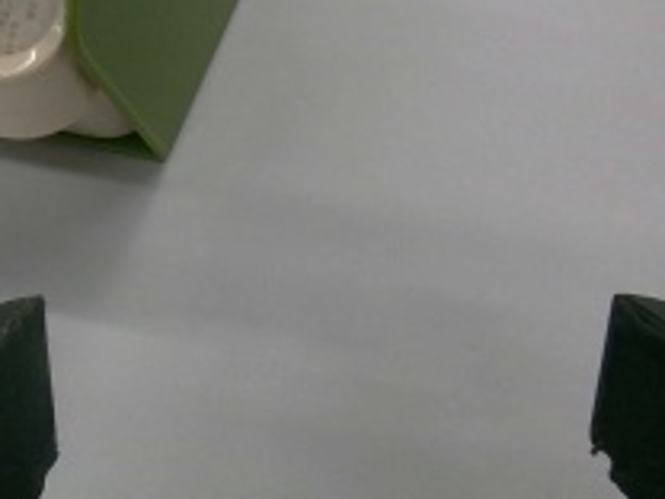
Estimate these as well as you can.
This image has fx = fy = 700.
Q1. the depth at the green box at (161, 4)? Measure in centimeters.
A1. Looking through the camera, the green box at (161, 4) is about 17.7 cm away.

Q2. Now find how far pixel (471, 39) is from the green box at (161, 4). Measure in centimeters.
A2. In the real scene, the green box at (161, 4) and pixel (471, 39) are separated by 11.3 cm, point to point.

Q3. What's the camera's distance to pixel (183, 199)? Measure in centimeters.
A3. The estimated depth of pixel (183, 199) from the camera is 19.9 cm.

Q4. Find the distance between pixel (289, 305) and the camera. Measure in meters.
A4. The camera sees pixel (289, 305) at a depth of 0.181 m.

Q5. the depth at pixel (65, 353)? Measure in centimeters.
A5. In camera coordinates, pixel (65, 353) has a depth of 16.9 cm.

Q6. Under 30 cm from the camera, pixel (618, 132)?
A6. Yes

